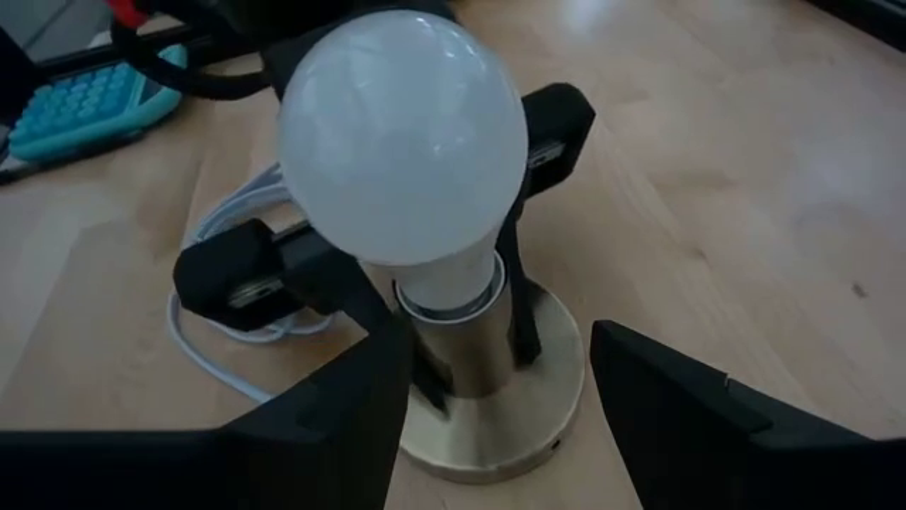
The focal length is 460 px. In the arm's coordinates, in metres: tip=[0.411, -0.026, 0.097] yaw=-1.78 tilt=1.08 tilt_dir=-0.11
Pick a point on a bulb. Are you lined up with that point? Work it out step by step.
Bulb: at (404, 135)
Going straight down, the gripper lands at: (523, 460)
Gap right in the picture: about -0.014 m
Gap up in the picture: about 0.023 m
Picture right, in the arm's axes = (cos(yaw), sin(yaw)) = (cos(-1.78), sin(-1.78)) = (-0.208, -0.978)
Picture up, in the arm's axes = (-sin(yaw), cos(yaw)) = (0.978, -0.208)
Move = gap right * picture right + gap up * picture up = -0.014 * (-0.208, -0.978) + 0.023 * (0.978, -0.208) = (0.025, 0.009) m
New position = tip + move = (0.411, -0.026) + (0.025, 0.009) = (0.436, -0.017) m
Distance to move = sqrt(0.025^2 + 0.009^2) = 0.027 m
Lined up (within 0.02 m)? 0.027 >= 0.02, so no
